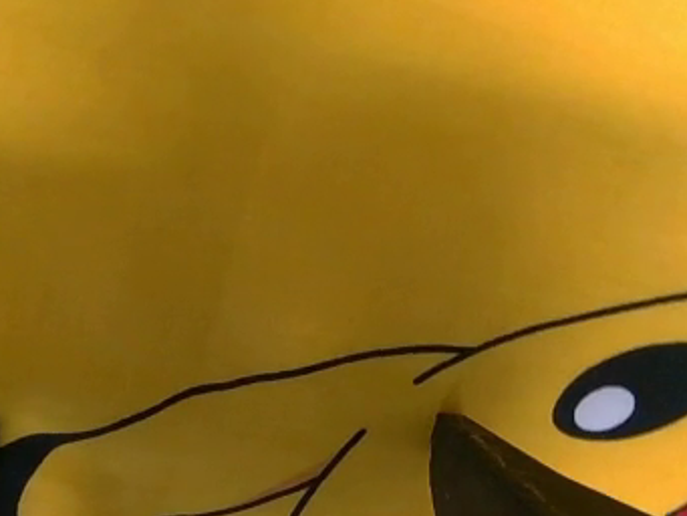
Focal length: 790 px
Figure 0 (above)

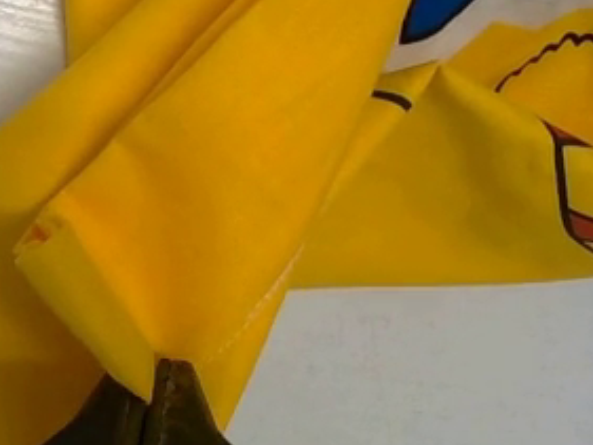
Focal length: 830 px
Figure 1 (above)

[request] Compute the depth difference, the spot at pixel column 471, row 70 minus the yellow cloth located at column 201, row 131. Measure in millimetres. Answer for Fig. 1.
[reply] 56 millimetres
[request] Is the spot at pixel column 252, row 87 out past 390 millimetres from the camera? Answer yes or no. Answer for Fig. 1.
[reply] no
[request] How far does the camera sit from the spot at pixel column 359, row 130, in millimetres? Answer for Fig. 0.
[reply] 116 millimetres
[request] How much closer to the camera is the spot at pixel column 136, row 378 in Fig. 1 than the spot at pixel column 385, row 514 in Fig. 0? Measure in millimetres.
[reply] 32 millimetres
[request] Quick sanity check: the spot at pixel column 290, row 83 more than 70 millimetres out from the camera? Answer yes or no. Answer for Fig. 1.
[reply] yes
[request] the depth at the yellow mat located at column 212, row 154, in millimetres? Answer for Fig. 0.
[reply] 115 millimetres
